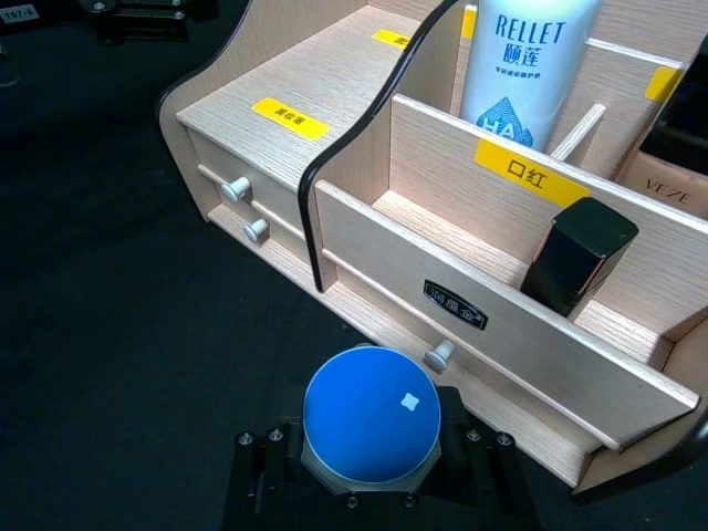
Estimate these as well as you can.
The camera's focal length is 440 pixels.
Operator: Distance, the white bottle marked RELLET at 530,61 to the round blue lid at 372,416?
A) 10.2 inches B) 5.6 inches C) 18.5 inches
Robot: B)
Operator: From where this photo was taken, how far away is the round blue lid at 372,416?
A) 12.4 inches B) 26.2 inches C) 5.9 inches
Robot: C)
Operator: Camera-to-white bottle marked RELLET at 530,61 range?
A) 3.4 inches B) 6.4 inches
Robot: B)
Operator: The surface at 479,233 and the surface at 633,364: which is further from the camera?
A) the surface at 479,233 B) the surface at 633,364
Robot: A)
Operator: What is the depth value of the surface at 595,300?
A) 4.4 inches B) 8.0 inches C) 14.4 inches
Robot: B)
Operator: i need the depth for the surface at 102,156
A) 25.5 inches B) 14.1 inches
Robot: B)
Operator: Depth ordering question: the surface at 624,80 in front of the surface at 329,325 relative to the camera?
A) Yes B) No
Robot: A)
